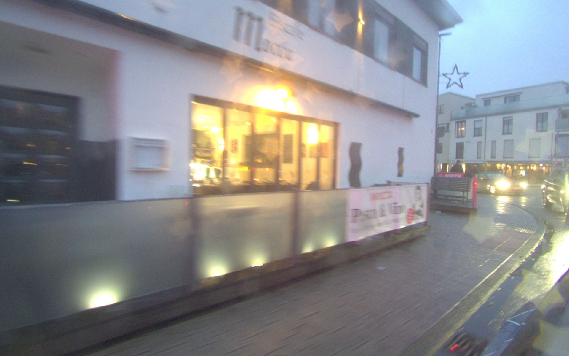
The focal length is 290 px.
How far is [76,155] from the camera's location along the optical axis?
4951 millimetres

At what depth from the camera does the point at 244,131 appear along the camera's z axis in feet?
39.9

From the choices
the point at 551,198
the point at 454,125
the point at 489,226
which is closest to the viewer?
the point at 489,226

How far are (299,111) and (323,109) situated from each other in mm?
887

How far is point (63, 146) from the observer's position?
4819 mm

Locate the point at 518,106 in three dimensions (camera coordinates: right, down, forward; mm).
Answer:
(32036, -8872, 39655)

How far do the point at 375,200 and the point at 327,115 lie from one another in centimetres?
327

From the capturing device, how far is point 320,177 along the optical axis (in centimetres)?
759

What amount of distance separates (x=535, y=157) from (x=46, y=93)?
49416 millimetres

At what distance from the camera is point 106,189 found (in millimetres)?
5069

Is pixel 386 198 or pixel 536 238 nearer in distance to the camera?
pixel 386 198

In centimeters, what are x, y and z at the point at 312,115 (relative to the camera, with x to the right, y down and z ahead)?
(78, -139, 722)

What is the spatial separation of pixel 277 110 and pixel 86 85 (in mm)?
3539

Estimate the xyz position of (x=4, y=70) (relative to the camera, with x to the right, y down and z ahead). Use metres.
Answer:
(-3.99, -1.45, 4.25)

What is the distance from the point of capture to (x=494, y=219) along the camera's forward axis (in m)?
8.79

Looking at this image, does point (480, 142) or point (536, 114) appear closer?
point (536, 114)

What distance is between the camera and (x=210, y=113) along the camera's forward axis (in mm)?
9433

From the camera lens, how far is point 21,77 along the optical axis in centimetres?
437

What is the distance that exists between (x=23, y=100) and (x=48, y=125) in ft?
1.45

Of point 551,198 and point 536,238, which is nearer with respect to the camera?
point 536,238

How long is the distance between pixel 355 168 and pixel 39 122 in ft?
23.3

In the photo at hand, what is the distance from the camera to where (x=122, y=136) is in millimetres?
4408

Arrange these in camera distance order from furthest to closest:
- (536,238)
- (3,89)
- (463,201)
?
(463,201), (536,238), (3,89)
